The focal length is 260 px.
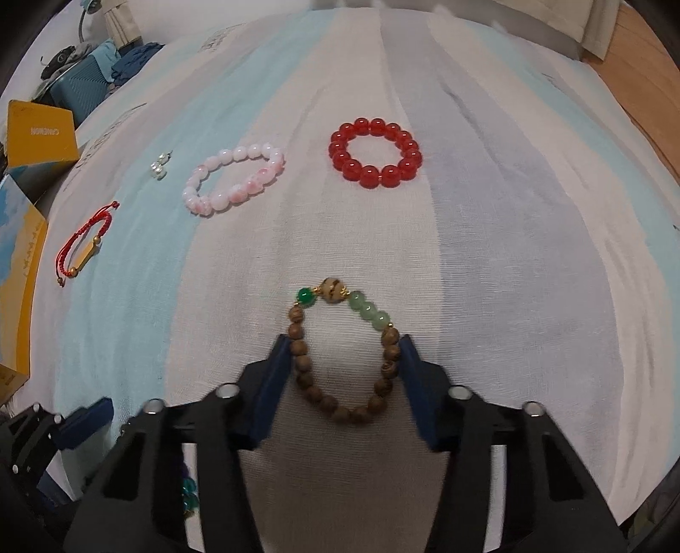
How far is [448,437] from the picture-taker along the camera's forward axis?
61 millimetres

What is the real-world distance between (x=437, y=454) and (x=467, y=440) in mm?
54

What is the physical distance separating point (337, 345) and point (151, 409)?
0.084m

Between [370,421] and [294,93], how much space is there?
31.1 cm

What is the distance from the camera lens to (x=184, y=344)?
0.116 meters

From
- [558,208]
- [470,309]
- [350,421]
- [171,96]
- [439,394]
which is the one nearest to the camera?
[439,394]

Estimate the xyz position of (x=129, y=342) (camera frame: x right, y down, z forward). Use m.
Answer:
(-0.134, 0.040, 0.116)

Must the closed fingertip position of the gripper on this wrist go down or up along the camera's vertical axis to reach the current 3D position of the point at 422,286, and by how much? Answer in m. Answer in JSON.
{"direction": "up", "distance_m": 0.032}

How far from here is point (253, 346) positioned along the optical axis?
11.7cm

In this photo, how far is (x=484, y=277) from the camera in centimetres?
13.1

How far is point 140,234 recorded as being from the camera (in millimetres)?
149

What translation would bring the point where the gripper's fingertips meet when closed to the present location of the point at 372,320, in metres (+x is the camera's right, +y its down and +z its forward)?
(0.011, -0.016, -0.008)

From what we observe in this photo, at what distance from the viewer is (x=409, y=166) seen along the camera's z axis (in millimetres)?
162

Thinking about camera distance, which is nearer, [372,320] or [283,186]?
[372,320]

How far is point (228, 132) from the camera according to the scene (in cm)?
20.3

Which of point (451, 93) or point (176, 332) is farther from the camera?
point (451, 93)

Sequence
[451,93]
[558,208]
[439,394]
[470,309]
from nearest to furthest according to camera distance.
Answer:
1. [439,394]
2. [470,309]
3. [558,208]
4. [451,93]

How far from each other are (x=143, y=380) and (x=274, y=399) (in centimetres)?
9.4

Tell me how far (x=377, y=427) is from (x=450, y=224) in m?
0.118

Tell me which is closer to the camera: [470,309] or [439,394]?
[439,394]

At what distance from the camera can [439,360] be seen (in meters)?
0.113

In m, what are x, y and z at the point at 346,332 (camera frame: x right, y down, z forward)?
(-0.001, 0.026, 0.120)

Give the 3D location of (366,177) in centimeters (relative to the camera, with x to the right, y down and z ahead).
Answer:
(1.2, -6.4, 16.0)

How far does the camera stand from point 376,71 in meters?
0.276

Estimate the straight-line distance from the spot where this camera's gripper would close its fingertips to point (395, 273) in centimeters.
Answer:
4.5

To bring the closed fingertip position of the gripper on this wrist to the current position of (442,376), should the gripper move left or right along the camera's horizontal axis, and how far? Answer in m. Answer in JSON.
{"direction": "right", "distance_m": 0.033}
